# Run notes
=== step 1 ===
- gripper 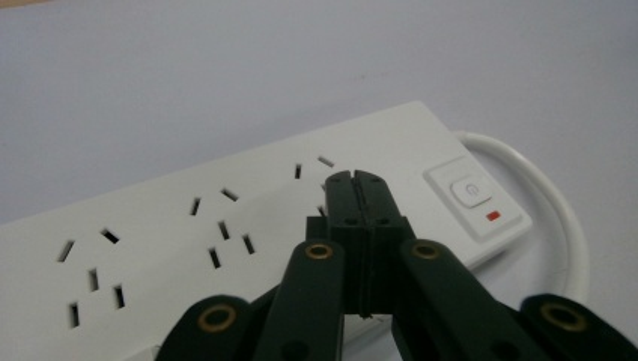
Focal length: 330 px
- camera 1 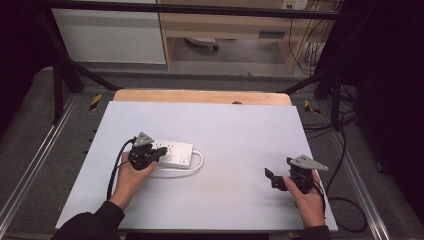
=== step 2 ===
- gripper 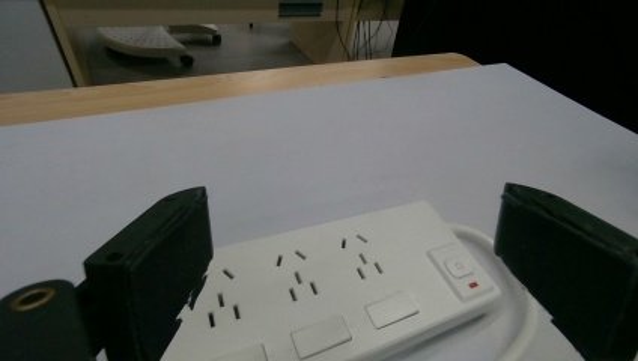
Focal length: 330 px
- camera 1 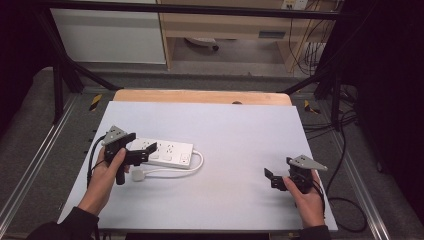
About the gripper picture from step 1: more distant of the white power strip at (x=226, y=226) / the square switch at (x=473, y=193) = square switch
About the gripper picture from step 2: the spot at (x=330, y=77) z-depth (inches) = 19
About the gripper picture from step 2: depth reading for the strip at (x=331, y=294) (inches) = 7
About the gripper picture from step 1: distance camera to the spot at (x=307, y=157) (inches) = 6
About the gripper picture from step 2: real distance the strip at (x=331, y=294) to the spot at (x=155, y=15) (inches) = 55
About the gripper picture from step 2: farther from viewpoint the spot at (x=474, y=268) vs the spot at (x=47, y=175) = spot at (x=47, y=175)
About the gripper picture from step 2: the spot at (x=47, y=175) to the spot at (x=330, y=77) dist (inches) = 14
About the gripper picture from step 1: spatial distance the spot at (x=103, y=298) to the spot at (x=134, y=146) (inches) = 4
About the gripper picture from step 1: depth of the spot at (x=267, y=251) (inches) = 5
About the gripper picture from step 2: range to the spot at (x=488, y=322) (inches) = 8
